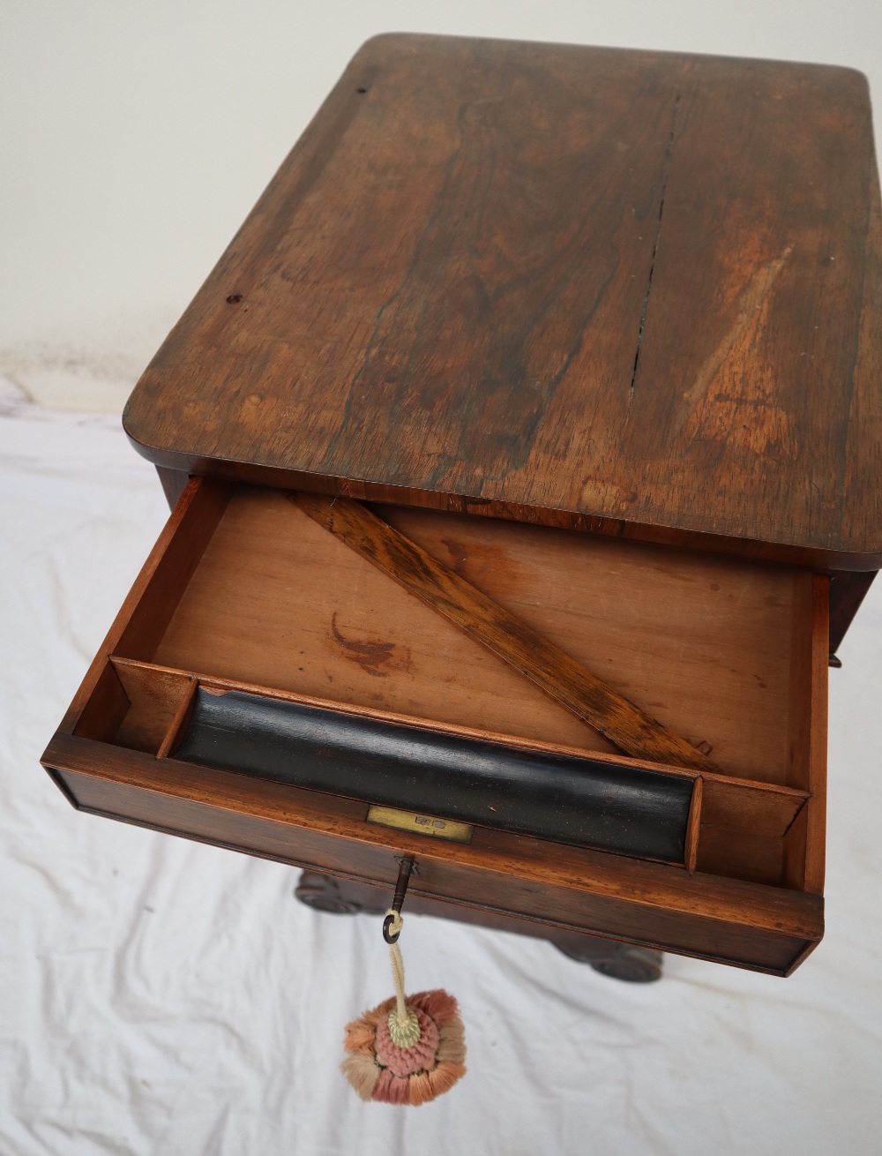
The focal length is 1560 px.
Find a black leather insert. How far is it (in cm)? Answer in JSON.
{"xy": [441, 776], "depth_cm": 74.4}
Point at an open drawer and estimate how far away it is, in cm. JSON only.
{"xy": [471, 711], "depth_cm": 77.5}
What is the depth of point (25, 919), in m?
1.03
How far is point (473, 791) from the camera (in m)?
0.74
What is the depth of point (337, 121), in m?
1.02
